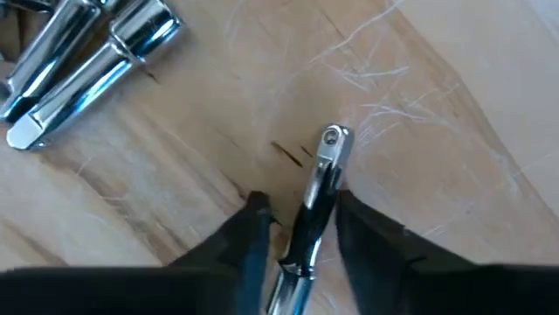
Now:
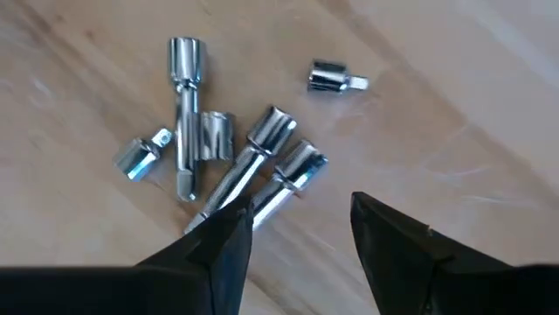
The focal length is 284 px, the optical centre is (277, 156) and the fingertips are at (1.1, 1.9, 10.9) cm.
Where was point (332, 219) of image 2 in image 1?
[196, 112]
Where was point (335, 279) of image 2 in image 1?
[196, 191]
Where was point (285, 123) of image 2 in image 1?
out of view
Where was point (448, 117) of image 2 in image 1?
out of view
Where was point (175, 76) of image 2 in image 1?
out of view
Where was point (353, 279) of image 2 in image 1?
[218, 193]
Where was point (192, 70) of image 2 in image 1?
out of view
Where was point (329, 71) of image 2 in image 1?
out of view
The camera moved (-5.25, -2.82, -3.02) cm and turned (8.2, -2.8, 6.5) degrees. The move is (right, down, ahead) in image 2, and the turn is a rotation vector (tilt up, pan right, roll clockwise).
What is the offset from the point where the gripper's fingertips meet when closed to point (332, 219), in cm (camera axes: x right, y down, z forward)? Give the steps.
Same point in image 1: (196, 112)
Lens distortion: small
With the camera's turn undone = (196, 112) rotated by (-8.2, 2.8, -6.5) degrees = (209, 162)
Disparity in x = 209 − 332 = -123 px
Pixels from centre = 209 − 277 = -68 px
Depth = (focal length × move right − pixels from centre × move ahead) ÷ disparity = (284 × (-5.25) − (-68) × (-3.02)) ÷ (-123) = (-1491 − 205.36) ÷ (-123) = -1696.36 ÷ (-123) = 13.8 cm
Right of the camera = (x − centre x) × depth ÷ focal length = (332 − 277) × 13.8 ÷ 284 = 2.7 cm
Down from the camera = (y − centre y) × depth ÷ focal length = (219 − 156) × 13.8 ÷ 284 = 3.1 cm
Offset = (right, down, depth) − fingertips = (2.7, 3.1, 13.8) − (1.1, 1.9, 10.9) = (1.6, 1.2, 2.9) cm
Between the fingers? no
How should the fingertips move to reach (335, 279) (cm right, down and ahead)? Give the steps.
Same point in image 1: (196, 191)
Lens distortion: small
With the camera's turn undone = (196, 191) rotated by (-8.2, 2.8, -6.5) degrees = (215, 241)
Disparity in x = 215 − 335 = -120 px
Pixels from centre = 215 − 277 = -62 px
Depth = (focal length × move right − pixels from centre × move ahead) ÷ disparity = (284 × (-5.25) − (-62) × (-3.02)) ÷ (-120) = (-1491 − 187.24) ÷ (-120) = -1678.24 ÷ (-120) = 14.0 cm
Right of the camera = (x − centre x) × depth ÷ focal length = (335 − 277) × 14.0 ÷ 284 = 2.9 cm
Down from the camera = (y − centre y) × depth ÷ focal length = (279 − 156) × 14.0 ÷ 284 = 6.1 cm
Offset = (right, down, depth) − fingertips = (2.9, 6.1, 14.0) − (1.1, 1.9, 10.9) = (1.8, 4.2, 3.1) cm
Between the fingers? no
